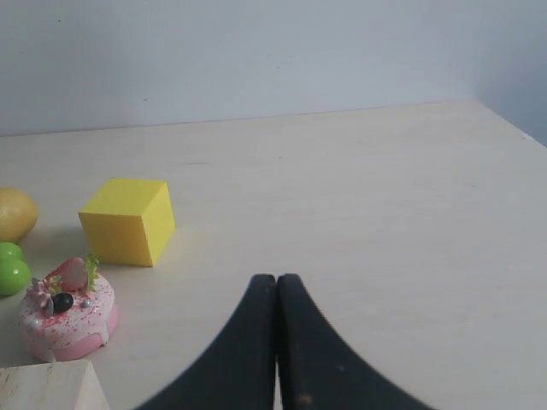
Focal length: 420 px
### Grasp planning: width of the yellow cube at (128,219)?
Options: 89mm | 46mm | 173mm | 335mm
89mm

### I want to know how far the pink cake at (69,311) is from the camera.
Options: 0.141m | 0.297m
0.297m

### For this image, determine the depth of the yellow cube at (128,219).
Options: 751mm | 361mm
361mm

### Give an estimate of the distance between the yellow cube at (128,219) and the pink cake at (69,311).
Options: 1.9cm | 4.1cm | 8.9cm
8.9cm

